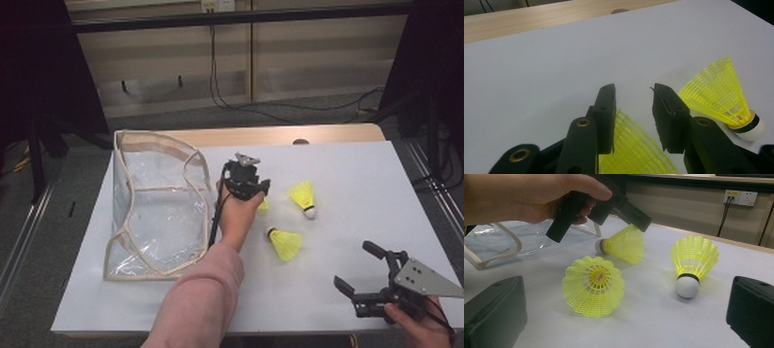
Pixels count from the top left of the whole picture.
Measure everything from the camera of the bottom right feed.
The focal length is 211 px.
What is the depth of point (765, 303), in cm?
7.1
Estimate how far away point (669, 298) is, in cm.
25.8
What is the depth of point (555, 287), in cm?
27.9
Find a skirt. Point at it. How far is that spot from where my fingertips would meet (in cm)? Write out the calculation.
Where the fingertips would meet: at (624, 285), depth ≈ 11.2 cm
Skirt: at (622, 243), depth ≈ 34.7 cm
Ahead = object depth − fingertip depth = 34.7 − 11.2 = 23.5 cm
Right of the fingertips ≈ 1.7 cm
Down from the fingertips ≈ -5.1 cm
Straight-line distance = √(ahead² + right² + down²) = √(23.5² + 1.7² + (-5.1)²) = 24.1 cm
